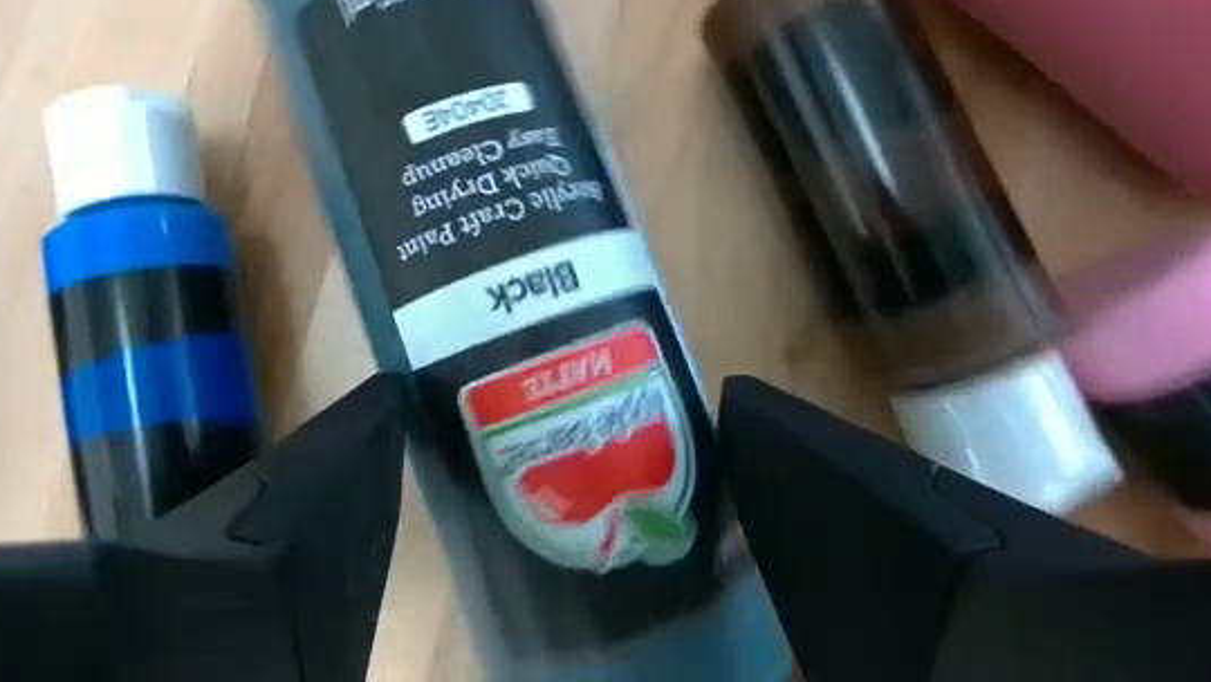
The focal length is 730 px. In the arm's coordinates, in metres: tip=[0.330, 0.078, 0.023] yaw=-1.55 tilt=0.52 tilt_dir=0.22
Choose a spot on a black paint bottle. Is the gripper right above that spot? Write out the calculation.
Black paint bottle: at (485, 279)
Going straight down, the gripper lands at: (576, 411)
Error right in the image ≈ -0.012 m
Error up in the image ≈ 0.018 m
Image right, in the arm's axes = (cos(yaw), sin(yaw)) = (cos(-1.55), sin(-1.55)) = (0.021, -1.000)
Image up, in the arm's axes = (-sin(yaw), cos(yaw)) = (1.000, 0.021)
Move = error right * image right + error up * image up = -0.012 * (0.021, -1.000) + 0.018 * (1.000, 0.021) = (0.018, 0.012) m
Target = tip + move = (0.330, 0.078) + (0.018, 0.012) = (0.348, 0.090) m
Length of the move = sqrt(0.018^2 + 0.012^2) = 0.022 m
Lined up (within 0.02 m)? 0.022 >= 0.02, so no
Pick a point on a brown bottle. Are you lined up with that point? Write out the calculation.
Brown bottle: at (886, 236)
Going straight down, the gripper lands at: (576, 411)
Error right in the image ≈ 0.049 m
Error up in the image ≈ 0.027 m
Image right, in the arm's axes = (cos(yaw), sin(yaw)) = (cos(-1.55), sin(-1.55)) = (0.021, -1.000)
Image up, in the arm's axes = (-sin(yaw), cos(yaw)) = (1.000, 0.021)
Move = error right * image right + error up * image up = 0.049 * (0.021, -1.000) + 0.027 * (1.000, 0.021) = (0.028, -0.048) m
Target = tip + move = (0.330, 0.078) + (0.028, -0.048) = (0.358, 0.030) m
Length of the move = sqrt(0.028^2 + (-0.048)^2) = 0.056 m
Lined up (within 0.02 m)? 0.056 >= 0.02, so no
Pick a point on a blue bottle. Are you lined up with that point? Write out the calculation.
Blue bottle: at (142, 312)
Going straight down, the gripper lands at: (576, 411)
Error right in the image ≈ -0.072 m
Error up in the image ≈ 0.016 m
Image right, in the arm's axes = (cos(yaw), sin(yaw)) = (cos(-1.55), sin(-1.55)) = (0.021, -1.000)
Image up, in the arm's axes = (-sin(yaw), cos(yaw)) = (1.000, 0.021)
Move = error right * image right + error up * image up = -0.072 * (0.021, -1.000) + 0.016 * (1.000, 0.021) = (0.014, 0.072) m
Target = tip + move = (0.330, 0.078) + (0.014, 0.072) = (0.344, 0.150) m
Length of the move = sqrt(0.014^2 + 0.072^2) = 0.073 m
Lined up (within 0.02 m)? 0.073 >= 0.02, so no
